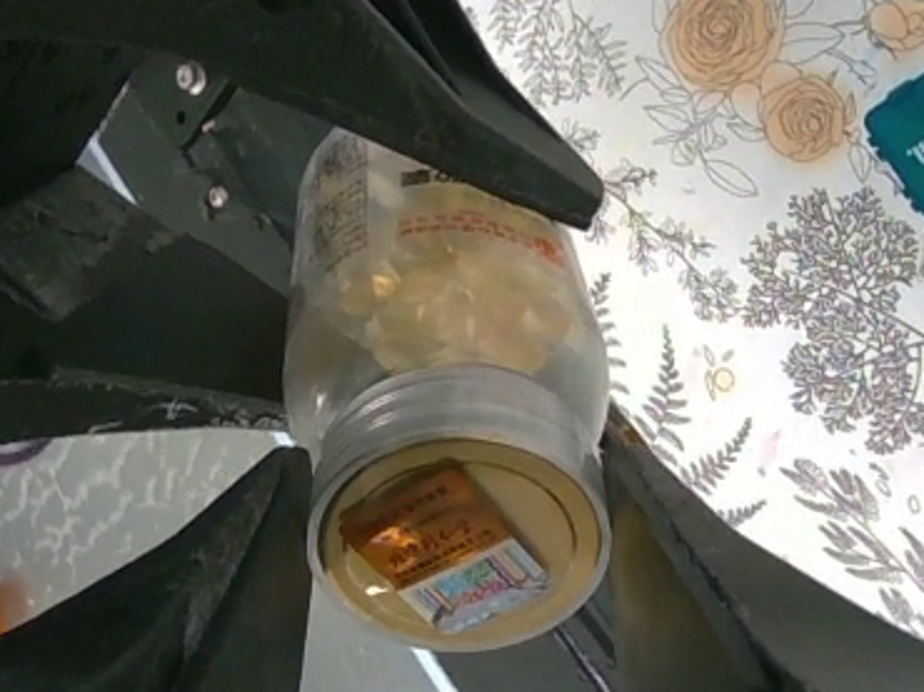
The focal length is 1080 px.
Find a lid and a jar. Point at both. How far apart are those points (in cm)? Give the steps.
Lid: pixel (458, 525), depth: about 13.8 cm
Jar: pixel (443, 336), depth: about 14.8 cm
Difference in the image plane: about 2.4 cm
Depth difference = 14.8 - 13.8 = 1.0 cm
Distance = sqrt(difference in the image plane^2 + depth difference^2) = sqrt(2.4^2 + 1.0^2) = 2.6 cm
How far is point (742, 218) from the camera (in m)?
0.360
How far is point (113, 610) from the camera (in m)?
0.086
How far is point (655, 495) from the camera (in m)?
0.117
